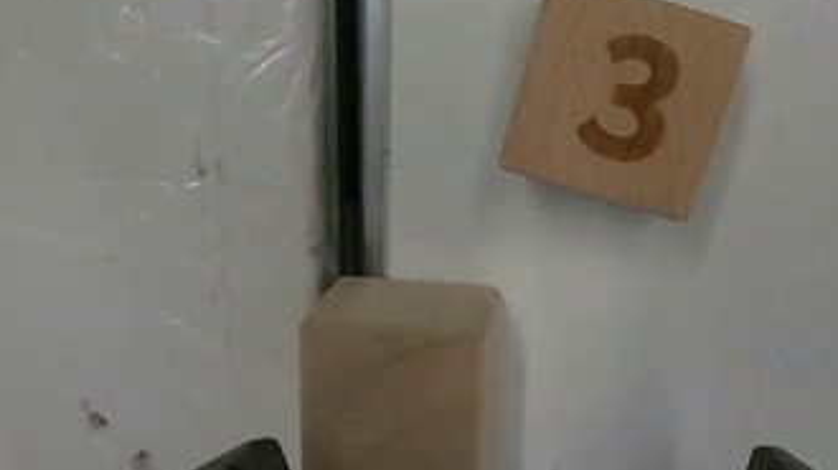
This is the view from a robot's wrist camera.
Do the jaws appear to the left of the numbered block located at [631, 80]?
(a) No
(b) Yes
(b)
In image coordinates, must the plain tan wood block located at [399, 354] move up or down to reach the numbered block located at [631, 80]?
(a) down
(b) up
(b)
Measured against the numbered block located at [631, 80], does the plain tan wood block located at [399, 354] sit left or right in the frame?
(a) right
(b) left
(b)
